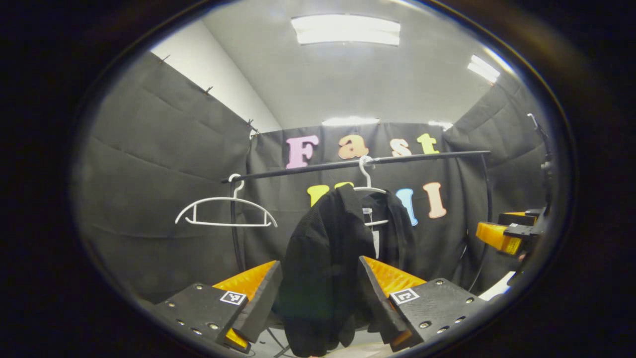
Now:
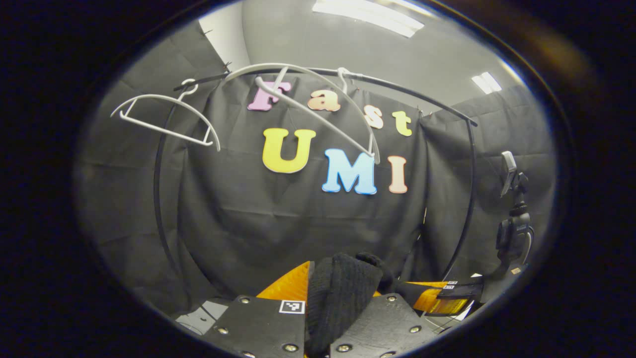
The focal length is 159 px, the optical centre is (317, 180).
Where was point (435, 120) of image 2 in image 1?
[457, 132]
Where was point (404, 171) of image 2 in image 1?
[440, 195]
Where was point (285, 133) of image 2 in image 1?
[326, 188]
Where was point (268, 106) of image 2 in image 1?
[304, 164]
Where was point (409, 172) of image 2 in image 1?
[445, 194]
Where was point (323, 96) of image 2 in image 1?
[350, 142]
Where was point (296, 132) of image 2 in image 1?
[336, 186]
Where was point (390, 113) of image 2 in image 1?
[415, 140]
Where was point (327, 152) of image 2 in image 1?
hidden
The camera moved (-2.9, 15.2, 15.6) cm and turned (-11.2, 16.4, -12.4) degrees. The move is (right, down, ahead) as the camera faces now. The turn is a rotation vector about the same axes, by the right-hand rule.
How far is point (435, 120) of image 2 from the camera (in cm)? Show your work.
Match in image 1: (457, 132)
Lens distortion: too large to triangulate
Estimated depth ≈ 101.5 cm
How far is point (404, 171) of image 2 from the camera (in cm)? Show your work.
Match in image 1: (440, 195)
Lens distortion: too large to triangulate
Estimated depth ≈ 91.8 cm
